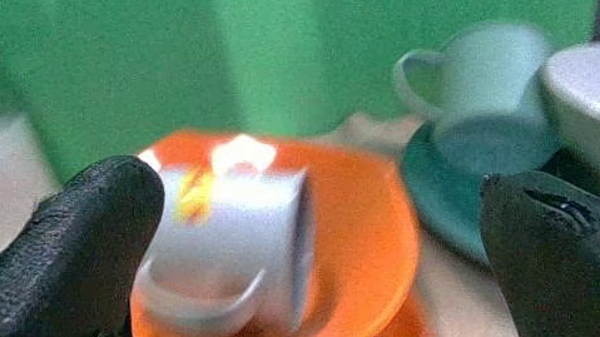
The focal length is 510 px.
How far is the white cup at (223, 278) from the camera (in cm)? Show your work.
Actual size ≈ 7.6 cm
Edge pixels: (223, 336), (225, 175)
Apparent size = √((225 − 223)² + (336 − 175)²) = 161 px
Depth = focal length × actual size ÷ apparent size = 510 × 7.6 ÷ 161 = 24.1 cm
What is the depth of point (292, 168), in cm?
32.0
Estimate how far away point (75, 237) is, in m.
0.068
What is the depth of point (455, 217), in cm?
29.2
